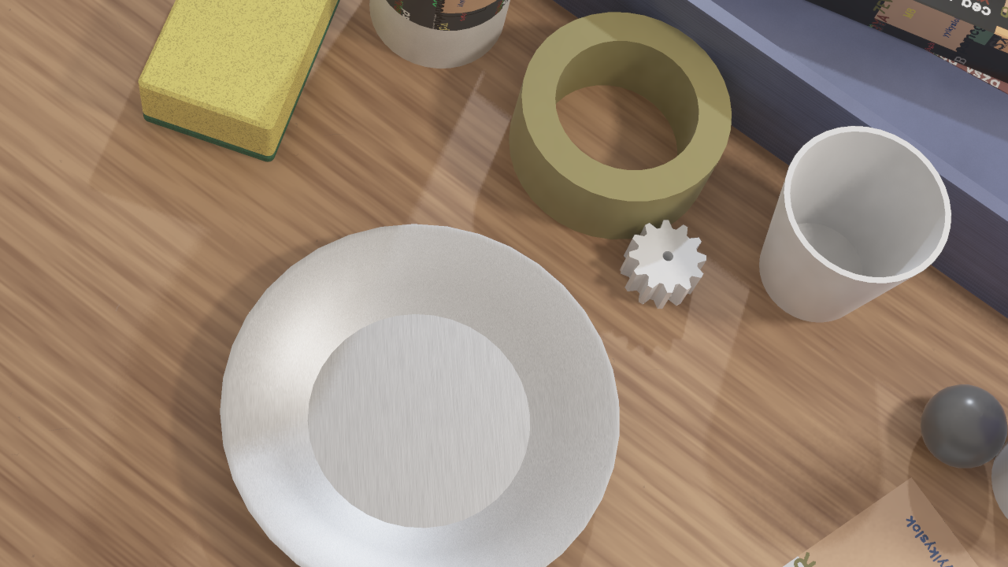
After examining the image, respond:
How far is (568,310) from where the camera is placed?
81.2cm

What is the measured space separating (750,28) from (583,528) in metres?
0.270

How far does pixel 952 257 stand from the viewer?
85.7 centimetres

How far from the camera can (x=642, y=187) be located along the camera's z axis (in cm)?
81.4

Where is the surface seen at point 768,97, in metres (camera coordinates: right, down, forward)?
(0.140, -0.099, 0.849)

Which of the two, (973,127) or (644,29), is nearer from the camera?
(644,29)

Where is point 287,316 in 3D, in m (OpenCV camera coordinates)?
(-0.108, 0.016, 0.796)

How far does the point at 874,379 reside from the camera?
844mm

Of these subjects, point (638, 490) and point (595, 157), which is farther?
point (595, 157)

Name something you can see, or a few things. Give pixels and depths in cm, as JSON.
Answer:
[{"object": "gear", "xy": [663, 264], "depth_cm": 82.7}, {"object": "plate", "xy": [420, 405], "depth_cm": 80.1}]

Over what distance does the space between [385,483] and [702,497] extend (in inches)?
6.29

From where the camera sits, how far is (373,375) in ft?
2.635

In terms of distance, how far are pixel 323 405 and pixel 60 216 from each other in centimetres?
16.8

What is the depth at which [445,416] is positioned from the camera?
2.625 ft

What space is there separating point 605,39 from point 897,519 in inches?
11.43

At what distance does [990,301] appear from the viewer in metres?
0.866

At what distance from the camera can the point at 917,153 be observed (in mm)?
798

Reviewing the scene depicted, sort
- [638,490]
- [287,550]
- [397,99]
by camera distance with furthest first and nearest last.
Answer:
[397,99]
[638,490]
[287,550]
